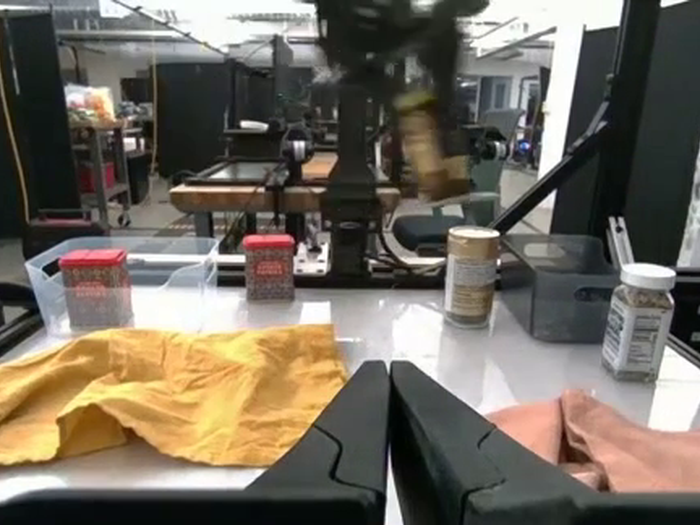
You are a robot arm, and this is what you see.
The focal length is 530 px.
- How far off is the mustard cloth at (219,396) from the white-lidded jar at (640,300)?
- about 38.9 centimetres
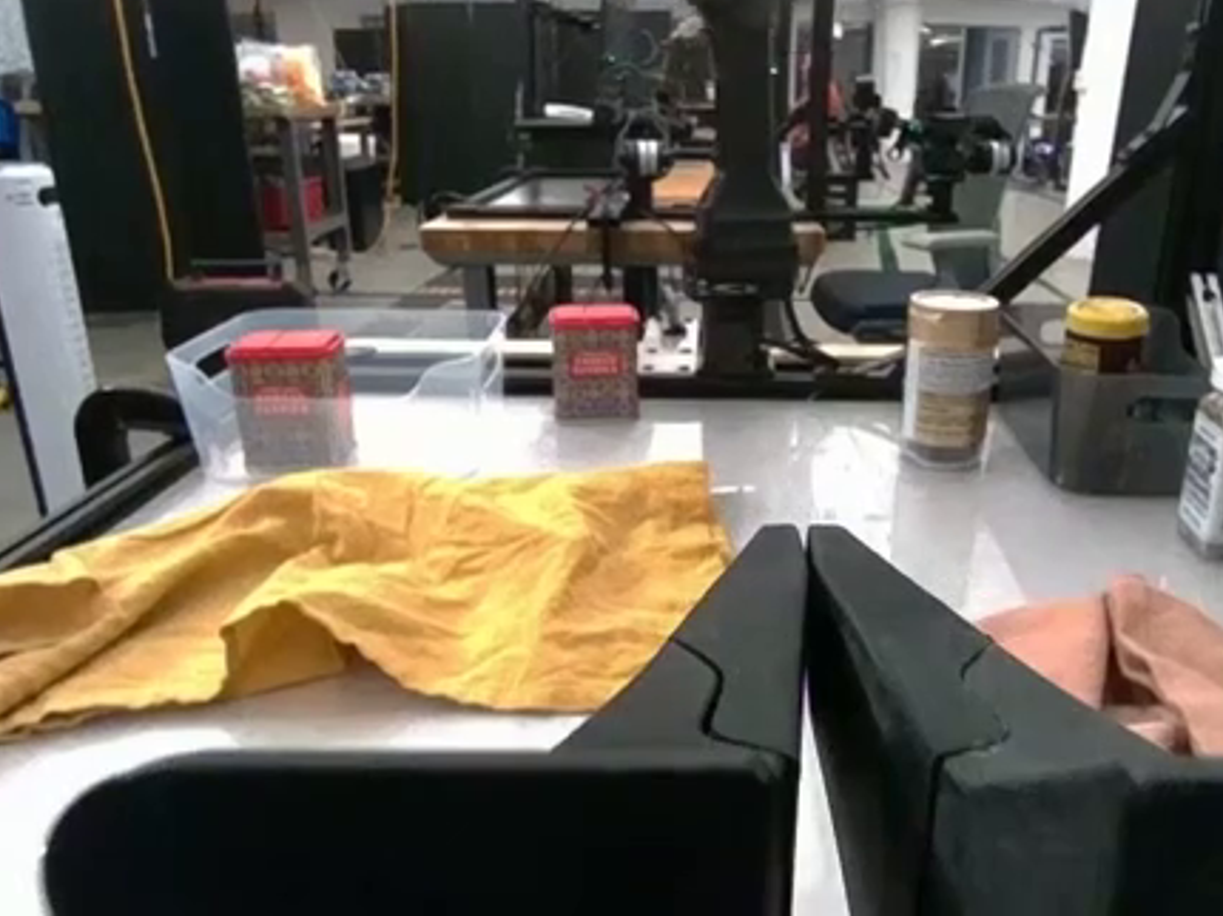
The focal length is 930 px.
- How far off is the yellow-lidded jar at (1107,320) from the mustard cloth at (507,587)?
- about 38.6 centimetres
